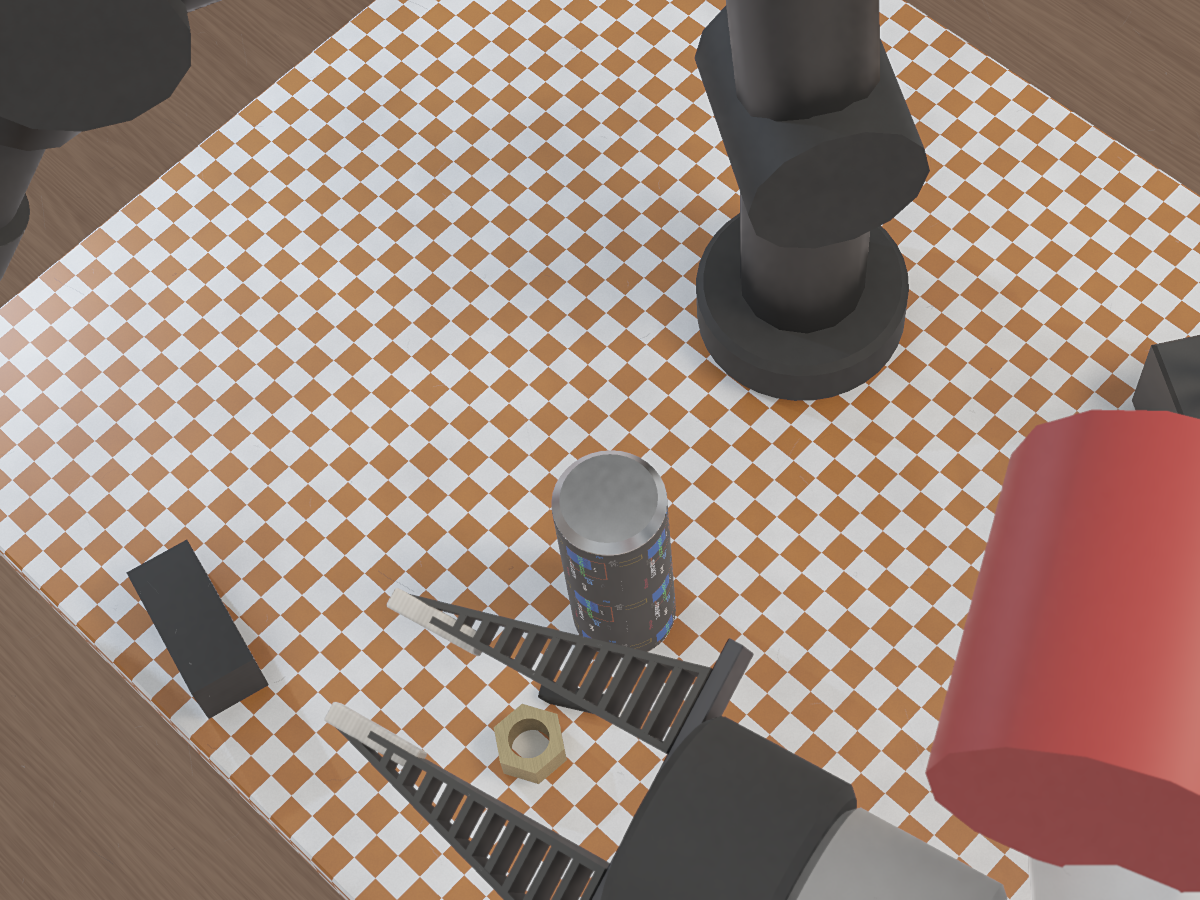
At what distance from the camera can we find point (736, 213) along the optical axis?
3.745 feet

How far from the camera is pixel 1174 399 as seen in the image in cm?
100.1

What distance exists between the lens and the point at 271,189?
1170 millimetres

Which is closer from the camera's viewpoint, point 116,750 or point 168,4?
point 168,4

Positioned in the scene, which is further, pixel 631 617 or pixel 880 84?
pixel 631 617

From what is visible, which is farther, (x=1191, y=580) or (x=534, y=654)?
(x=534, y=654)

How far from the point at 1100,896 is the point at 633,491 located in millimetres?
419

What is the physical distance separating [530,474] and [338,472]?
104mm

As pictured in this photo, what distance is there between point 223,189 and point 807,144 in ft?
1.378

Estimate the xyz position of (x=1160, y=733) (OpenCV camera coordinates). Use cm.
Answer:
(12.7, 6.4, 45.6)

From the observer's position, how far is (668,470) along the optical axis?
1.069m

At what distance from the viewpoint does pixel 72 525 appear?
3.533 ft

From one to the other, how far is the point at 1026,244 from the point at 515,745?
400 millimetres

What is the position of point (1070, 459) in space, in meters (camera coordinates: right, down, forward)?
(0.117, 0.002, 0.500)

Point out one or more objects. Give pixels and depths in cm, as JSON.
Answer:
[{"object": "nut", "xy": [520, 725], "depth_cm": 99.7}]

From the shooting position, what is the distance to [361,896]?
973mm

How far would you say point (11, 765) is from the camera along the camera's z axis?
1981mm

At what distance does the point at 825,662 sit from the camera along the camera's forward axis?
1.013 meters
